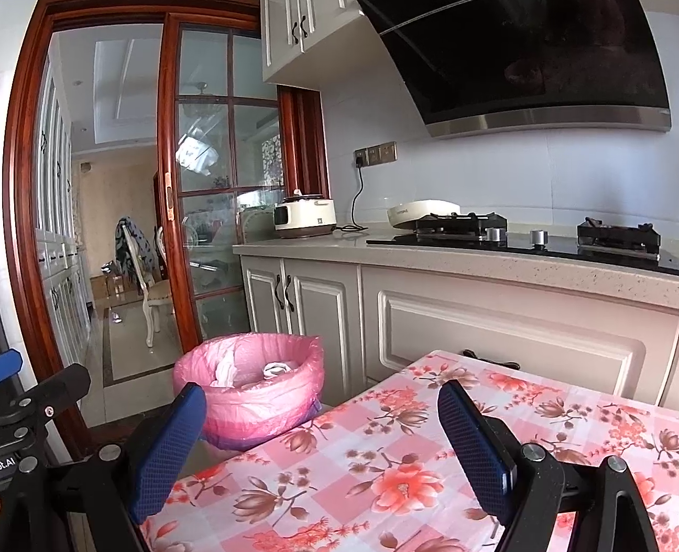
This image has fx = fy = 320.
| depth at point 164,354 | 2.23m |
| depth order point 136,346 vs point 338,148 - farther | Point 136,346 |
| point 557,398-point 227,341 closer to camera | Point 557,398 |
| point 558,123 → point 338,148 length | 1.13m |
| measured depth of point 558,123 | 0.76m |
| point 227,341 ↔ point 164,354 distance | 2.06m |
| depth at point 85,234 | 4.19m |
